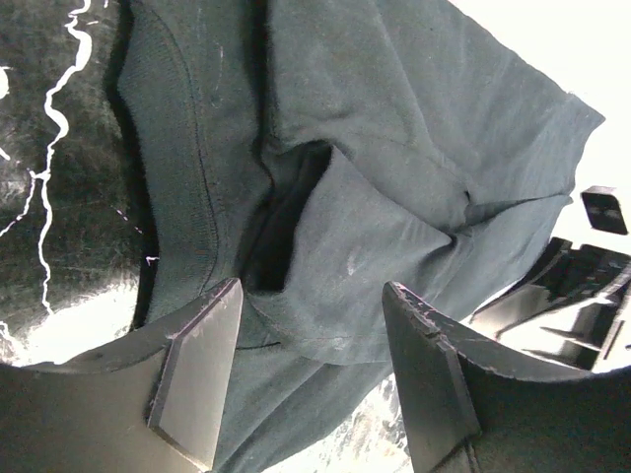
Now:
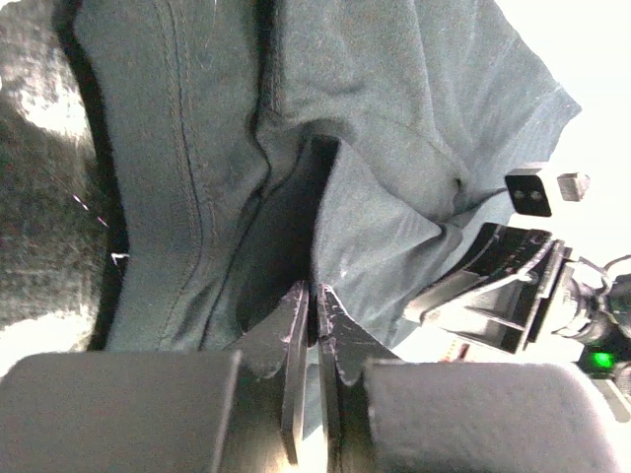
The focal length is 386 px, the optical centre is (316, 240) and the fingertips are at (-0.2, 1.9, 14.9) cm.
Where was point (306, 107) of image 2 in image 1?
[300, 132]
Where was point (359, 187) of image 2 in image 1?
[356, 192]
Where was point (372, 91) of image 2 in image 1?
[362, 115]
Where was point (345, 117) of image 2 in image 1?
[337, 138]
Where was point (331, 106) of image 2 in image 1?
[323, 130]
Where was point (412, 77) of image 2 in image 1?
[400, 100]
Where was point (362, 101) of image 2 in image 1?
[352, 123]
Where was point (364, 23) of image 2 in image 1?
[347, 60]
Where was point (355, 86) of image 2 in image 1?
[344, 111]
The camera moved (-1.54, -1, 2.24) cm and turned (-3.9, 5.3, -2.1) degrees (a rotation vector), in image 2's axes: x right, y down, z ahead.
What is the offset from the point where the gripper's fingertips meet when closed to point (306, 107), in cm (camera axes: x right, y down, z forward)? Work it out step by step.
Match in image 1: (300, 132)
Lens distortion: small
Corrected for the turn = (300, 132) rotated by (3.9, -5.3, 2.1) degrees = (268, 101)
Parallax in x = 268 - 306 = -38 px
Pixels from centre = 268 - 316 = -48 px
Depth = (focal length × move right - pixels from centre × move ahead) / parallax = (386 × (-1.54) - (-48) × 2.24) / (-38) = (-594.44 - (-107.52)) / (-38) = -486.92 / (-38) = 12.8 cm
Right of the camera = (x - centre x) × depth / focal length = (306 - 316) × 12.8 / 386 = -0.3 cm
Down from the camera = (y - centre y) × depth / focal length = (107 - 240) × 12.8 / 386 = -4.4 cm
Offset = (right, down, depth) - fingertips = (-0.3, -4.4, 12.8) - (-0.2, 1.9, 14.9) = (-0.1, -6.3, -2.1) cm
Between the fingers? no
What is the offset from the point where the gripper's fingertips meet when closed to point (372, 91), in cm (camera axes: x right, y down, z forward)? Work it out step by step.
Match in image 1: (362, 115)
Lens distortion: small
Corrected for the turn = (362, 115) rotated by (3.9, -5.3, 2.1) degrees = (332, 87)
Parallax in x = 332 - 372 = -40 px
Pixels from centre = 332 - 316 = 16 px
Depth = (focal length × move right - pixels from centre × move ahead) / parallax = (386 × (-1.54) - 16 × 2.24) / (-40) = (-594.44 - 35.84) / (-40) = -630.28 / (-40) = 15.8 cm
Right of the camera = (x - centre x) × depth / focal length = (372 - 316) × 15.8 / 386 = 2.3 cm
Down from the camera = (y - centre y) × depth / focal length = (91 - 240) × 15.8 / 386 = -6.1 cm
Offset = (right, down, depth) - fingertips = (2.3, -6.1, 15.8) - (-0.2, 1.9, 14.9) = (2.5, -8.0, 0.9) cm
Between the fingers? no
